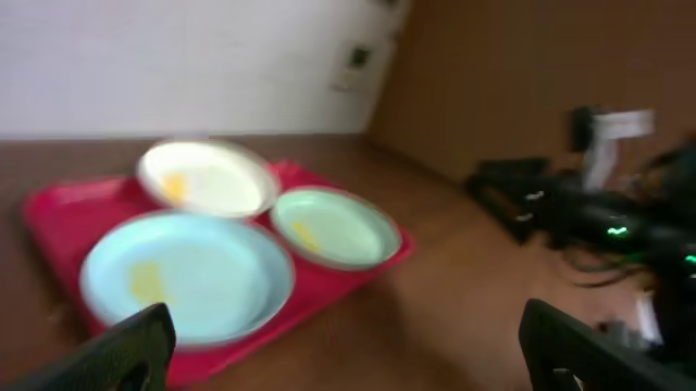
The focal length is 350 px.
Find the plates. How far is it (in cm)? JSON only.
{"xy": [186, 273], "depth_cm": 35.3}
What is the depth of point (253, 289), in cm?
36.4
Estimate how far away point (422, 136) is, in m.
1.027
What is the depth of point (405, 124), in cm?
105.5
